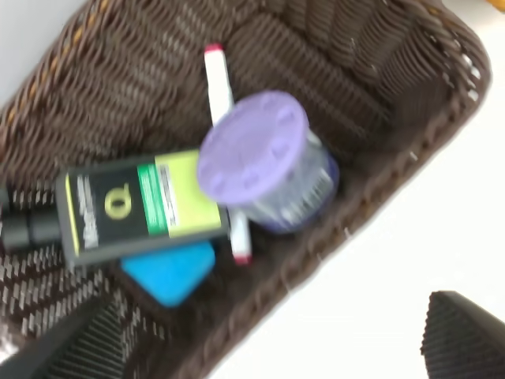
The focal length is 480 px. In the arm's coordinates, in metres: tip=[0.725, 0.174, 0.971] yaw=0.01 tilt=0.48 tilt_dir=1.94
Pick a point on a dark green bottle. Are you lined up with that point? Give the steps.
Dark green bottle: pixel (134, 208)
Where the gripper would land: (304, 264)
Offset right in the image ≈ -0.101 m
Offset up in the image ≈ 0.029 m
Image right, in the arm's axes = (cos(yaw), sin(yaw)) = (cos(0.01), sin(0.01)) = (1.000, 0.010)
Image up, in the arm's axes = (-sin(yaw), cos(yaw)) = (-0.010, 1.000)
Move = offset right × image right + offset up × image up = -0.101 × (1.000, 0.010) + 0.029 × (-0.010, 1.000) = (-0.101, 0.028) m
Target = tip + move = (0.725, 0.174) + (-0.101, 0.028) = (0.624, 0.202) m
Length of the move = √((-0.101)² + 0.028²) = 0.105 m
Lined up (within 0.02 m)? 0.105 ≥ 0.02, so no
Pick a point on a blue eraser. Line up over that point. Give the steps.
Blue eraser: pixel (170, 272)
Where the gripper would land: (304, 264)
Offset right in the image ≈ -0.091 m
Offset up in the image ≈ -0.012 m
Image right, in the arm's axes = (cos(yaw), sin(yaw)) = (cos(0.01), sin(0.01)) = (1.000, 0.010)
Image up, in the arm's axes = (-sin(yaw), cos(yaw)) = (-0.010, 1.000)
Move = offset right × image right + offset up × image up = -0.091 × (1.000, 0.010) + (-0.012) × (-0.010, 1.000) = (-0.091, -0.013) m
Target = tip + move = (0.725, 0.174) + (-0.091, -0.013) = (0.634, 0.161) m
Length of the move = √((-0.091)² + (-0.013)²) = 0.092 m
Lined up before the move (within 0.02 m)? 0.092 ≥ 0.02, so no
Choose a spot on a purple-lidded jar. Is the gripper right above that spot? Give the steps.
Purple-lidded jar: pixel (252, 146)
Where the gripper would land: (304, 264)
Offset right in the image ≈ -0.027 m
Offset up in the image ≈ 0.060 m
Image right, in the arm's axes = (cos(yaw), sin(yaw)) = (cos(0.01), sin(0.01)) = (1.000, 0.010)
Image up, in the arm's axes = (-sin(yaw), cos(yaw)) = (-0.010, 1.000)
Move = offset right × image right + offset up × image up = -0.027 × (1.000, 0.010) + 0.060 × (-0.010, 1.000) = (-0.028, 0.060) m
Target = tip + move = (0.725, 0.174) + (-0.028, 0.060) = (0.697, 0.234) m
Length of the move = √((-0.028)² + 0.060²) = 0.066 m
Lined up (within 0.02 m)? 0.066 ≥ 0.02, so no
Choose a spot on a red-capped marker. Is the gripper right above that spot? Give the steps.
Red-capped marker: pixel (221, 102)
Where the gripper would land: (304, 264)
Offset right in the image ≈ -0.060 m
Offset up in the image ≈ 0.100 m
Image right, in the arm's axes = (cos(yaw), sin(yaw)) = (cos(0.01), sin(0.01)) = (1.000, 0.010)
Image up, in the arm's axes = (-sin(yaw), cos(yaw)) = (-0.010, 1.000)
Move = offset right × image right + offset up × image up = -0.060 × (1.000, 0.010) + 0.100 × (-0.010, 1.000) = (-0.061, 0.099) m
Target = tip + move = (0.725, 0.174) + (-0.061, 0.099) = (0.664, 0.273) m
Length of the move = √((-0.061)² + 0.099²) = 0.116 m
Lined up (within 0.02 m)? 0.116 ≥ 0.02, so no
